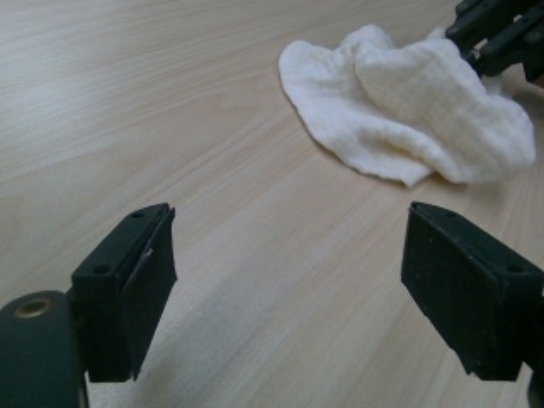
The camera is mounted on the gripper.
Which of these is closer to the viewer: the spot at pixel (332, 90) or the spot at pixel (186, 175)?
The spot at pixel (186, 175).
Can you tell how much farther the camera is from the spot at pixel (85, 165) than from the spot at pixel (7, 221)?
Approx. 2.6 cm.
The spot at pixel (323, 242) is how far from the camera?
Approx. 17.4 cm.
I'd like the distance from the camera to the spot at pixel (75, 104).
Approx. 19.2 cm.
